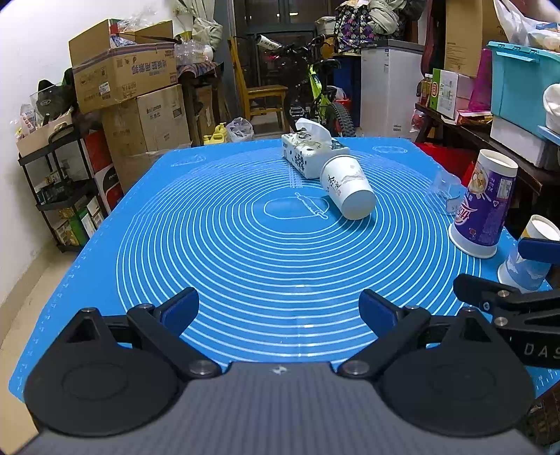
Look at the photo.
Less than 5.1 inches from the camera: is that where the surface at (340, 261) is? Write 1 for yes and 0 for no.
0
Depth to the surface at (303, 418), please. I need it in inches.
1.7 inches
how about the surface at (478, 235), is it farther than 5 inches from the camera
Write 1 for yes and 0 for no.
1
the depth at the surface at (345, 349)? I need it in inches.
7.9 inches
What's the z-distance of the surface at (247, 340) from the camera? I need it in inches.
8.5 inches
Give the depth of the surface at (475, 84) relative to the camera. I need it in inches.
26.4 inches
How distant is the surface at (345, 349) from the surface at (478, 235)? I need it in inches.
8.7 inches
